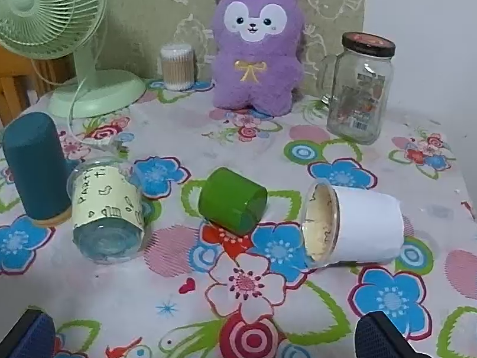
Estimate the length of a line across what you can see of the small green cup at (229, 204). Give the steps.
Actual size ≈ 5.1 cm
Edge pixels: (219, 226), (244, 176)
Size in pixels = √((244 − 219)² + (226 − 176)²) = 56 px
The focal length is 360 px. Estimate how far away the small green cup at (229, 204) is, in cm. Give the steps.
Distance from the camera = focal length × actual size / size in pixels = 360 × 5.1 / 56 = 32.8 cm
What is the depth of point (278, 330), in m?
0.27
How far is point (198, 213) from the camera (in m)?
0.37
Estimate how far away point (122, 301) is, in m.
0.29
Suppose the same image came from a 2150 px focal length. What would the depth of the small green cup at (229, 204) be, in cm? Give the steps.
Distance from the camera = focal length × actual size / size in pixels = 2150 × 5.1 / 56 = 195.8 cm
